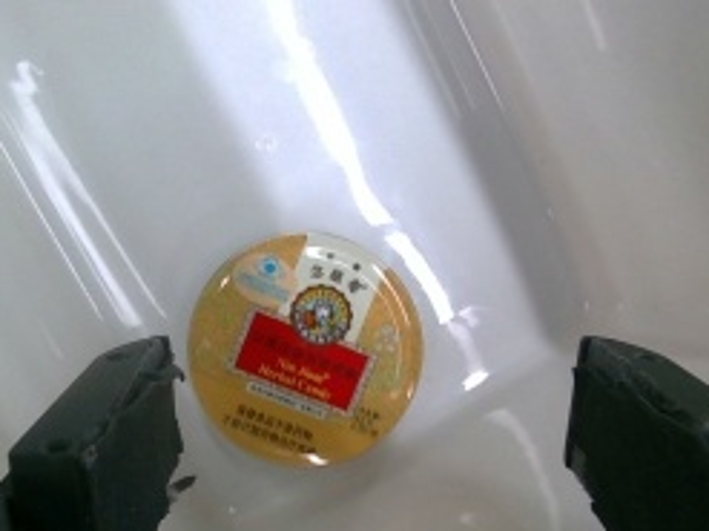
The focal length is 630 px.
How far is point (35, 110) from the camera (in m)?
0.193
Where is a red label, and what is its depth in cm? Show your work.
Pixel: (308, 368)
Edges: (246, 340), (358, 384)
Size in pixels = sqrt((358 - 246)**2 + (384 - 340)**2) = 120 px
Physical size ~ 3.7 cm
Distance from the camera = focal length * physical size / size in pixels = 630 * 3.7 / 120 = 19.4 cm
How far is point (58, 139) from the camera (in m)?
0.194
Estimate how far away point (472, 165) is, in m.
0.207
